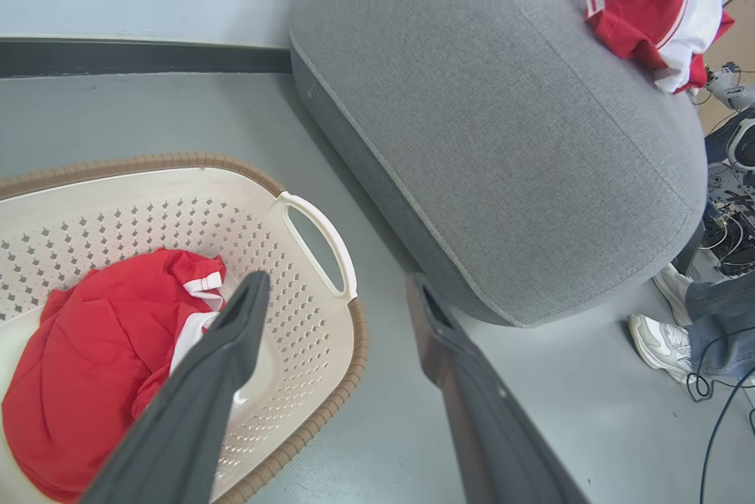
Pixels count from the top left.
> Is the dark baseboard strip down or up from the basket seen at column 1, row 242 as it appears in the image?
up
> Which side of the image would the white shoe move toward on its way to the dark baseboard strip, the left or the right?
left
> In the picture, would the white shoe be moved right or left to get to the clothing?
left
> In image coordinates, must the clothing move up or down to reach the dark baseboard strip?
up
